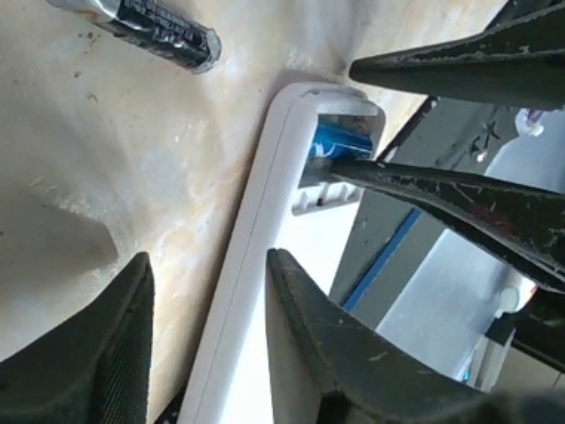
Calculate the distance from point [200, 46] to point [6, 183]. (Unit: millimeters) A rough figure will do. Number only.
46
Determine the distance from point [39, 286] to point [119, 417]. (Unit: millimeters) A rough figure will do. Number only.
59
Tell me which of point [39, 286] and point [482, 129] sits nearer to the lens.
point [39, 286]
How far is point [8, 45] from me, looking through this camera, in millimeters? A rough figure will do. Number only.
99
how far away is point [119, 417] from the camera in this shot
(Unit: millimeters) A rough figure will do. Number only.
80
Point [6, 183] and point [132, 172]: which is further from the camera?
point [132, 172]
Please determine how far apart point [132, 172] and point [482, 129] are. (Unit: millimeters) A rough figure will do. Number only.
263
